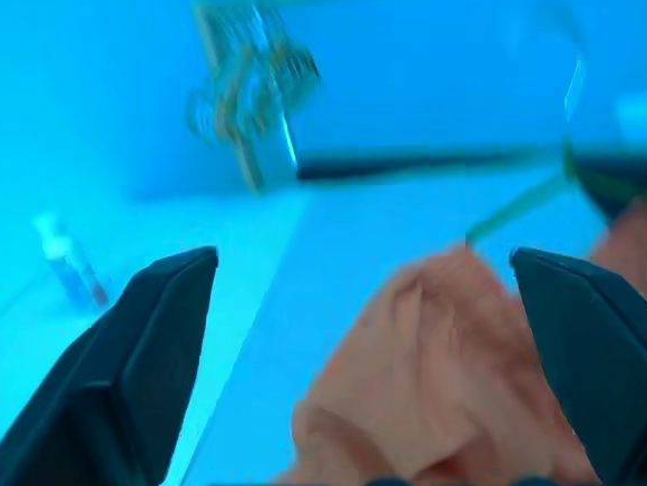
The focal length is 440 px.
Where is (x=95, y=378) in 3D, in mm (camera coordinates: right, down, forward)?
(-32, 19, 61)

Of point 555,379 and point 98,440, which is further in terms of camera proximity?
point 555,379

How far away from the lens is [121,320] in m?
0.069

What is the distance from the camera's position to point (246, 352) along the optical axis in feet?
1.474

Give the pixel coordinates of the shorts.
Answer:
(444, 396)

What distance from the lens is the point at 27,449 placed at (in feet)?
0.177

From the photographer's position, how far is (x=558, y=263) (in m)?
0.089

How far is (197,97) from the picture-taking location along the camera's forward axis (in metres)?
0.677

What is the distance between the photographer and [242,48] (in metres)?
0.721

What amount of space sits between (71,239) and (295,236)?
0.940 ft

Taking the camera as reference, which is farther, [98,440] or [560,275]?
[560,275]

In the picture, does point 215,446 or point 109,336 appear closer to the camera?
point 109,336

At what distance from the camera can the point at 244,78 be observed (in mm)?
693

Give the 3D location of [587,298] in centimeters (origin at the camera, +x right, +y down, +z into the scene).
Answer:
(4.7, 1.0, 7.8)

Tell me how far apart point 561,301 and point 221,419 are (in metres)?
0.351

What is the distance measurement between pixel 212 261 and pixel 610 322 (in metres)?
0.078

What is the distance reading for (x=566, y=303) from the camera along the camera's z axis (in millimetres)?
85
